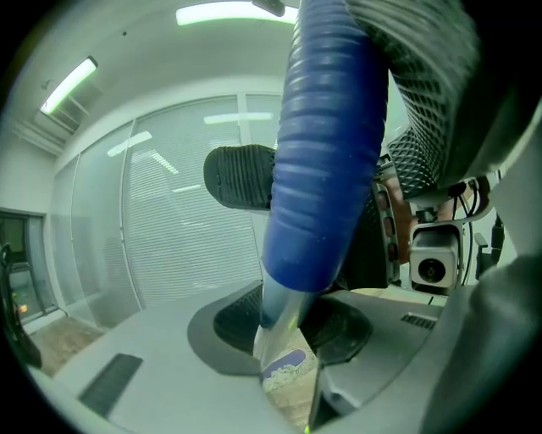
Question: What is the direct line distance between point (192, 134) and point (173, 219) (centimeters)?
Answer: ~77.1 cm

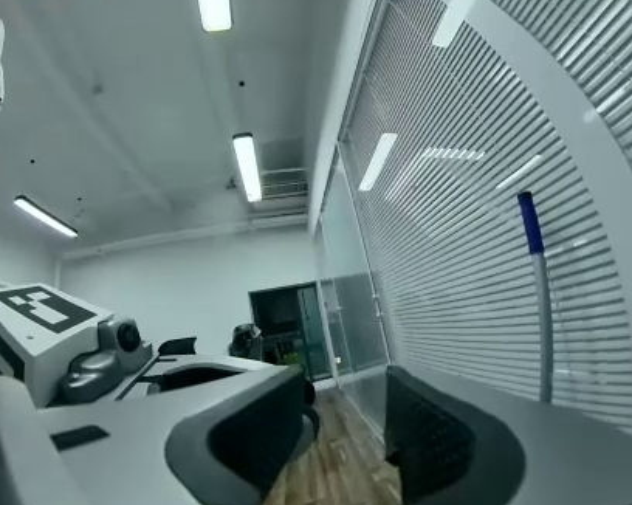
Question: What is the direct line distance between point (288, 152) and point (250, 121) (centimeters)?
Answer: ~84.3 cm

